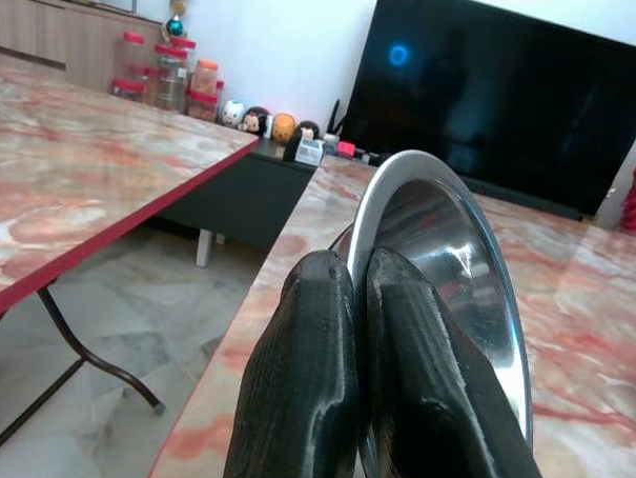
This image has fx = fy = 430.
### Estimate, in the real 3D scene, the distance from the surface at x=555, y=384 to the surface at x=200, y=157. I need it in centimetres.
59.0 centimetres.

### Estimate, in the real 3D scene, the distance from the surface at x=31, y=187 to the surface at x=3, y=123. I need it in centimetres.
25.7 centimetres.

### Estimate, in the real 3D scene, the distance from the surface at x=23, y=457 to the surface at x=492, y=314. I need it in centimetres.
109.3 centimetres.

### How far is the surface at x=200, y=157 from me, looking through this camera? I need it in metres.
0.709 metres.

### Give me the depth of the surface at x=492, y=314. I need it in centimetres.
19.0 centimetres.

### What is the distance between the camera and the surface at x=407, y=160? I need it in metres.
0.130 metres.

